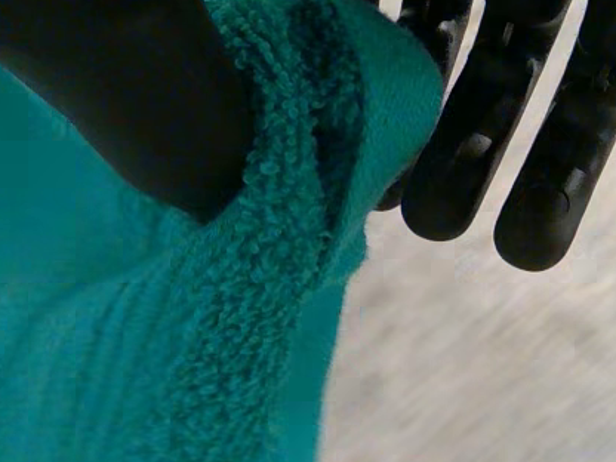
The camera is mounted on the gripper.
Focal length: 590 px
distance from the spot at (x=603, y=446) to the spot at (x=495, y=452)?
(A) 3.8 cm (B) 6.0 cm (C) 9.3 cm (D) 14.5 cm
(C) 9.3 cm
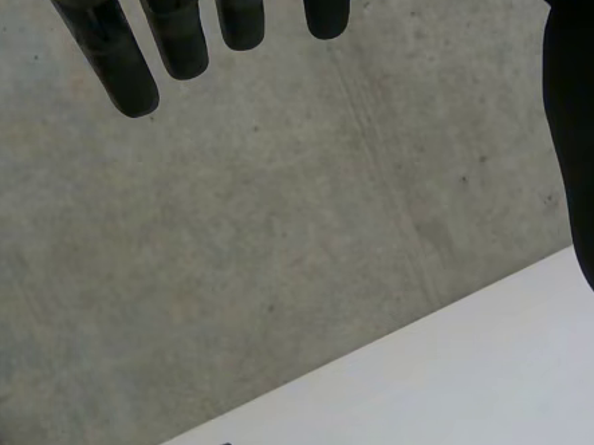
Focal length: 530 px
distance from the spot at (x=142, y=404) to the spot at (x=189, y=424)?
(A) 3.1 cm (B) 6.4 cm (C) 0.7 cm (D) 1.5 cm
(B) 6.4 cm
